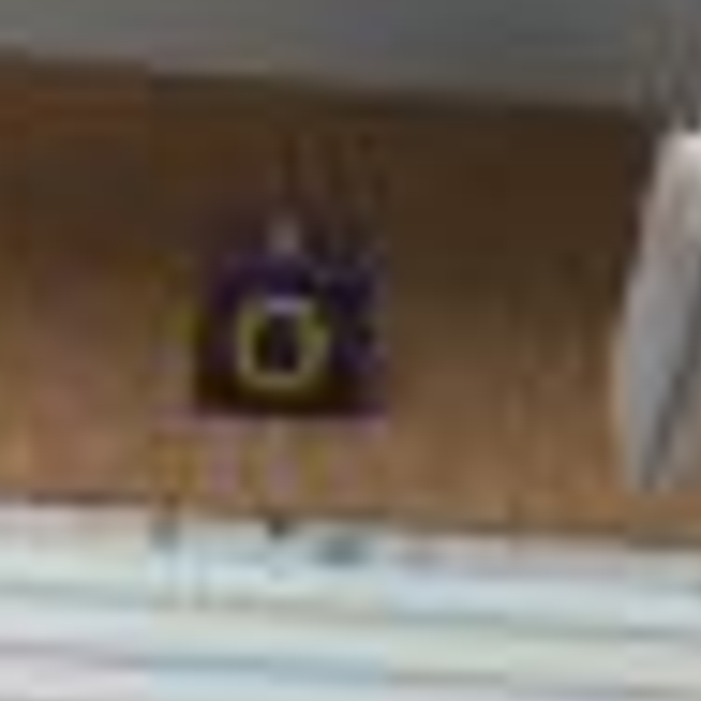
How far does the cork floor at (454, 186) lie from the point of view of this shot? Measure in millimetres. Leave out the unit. 486
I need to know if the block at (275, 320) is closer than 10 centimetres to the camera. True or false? false
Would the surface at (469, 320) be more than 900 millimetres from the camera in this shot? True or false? false
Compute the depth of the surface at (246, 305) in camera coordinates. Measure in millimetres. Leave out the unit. 324
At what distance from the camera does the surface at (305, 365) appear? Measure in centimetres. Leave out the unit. 33.1
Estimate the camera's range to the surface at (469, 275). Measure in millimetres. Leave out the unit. 421
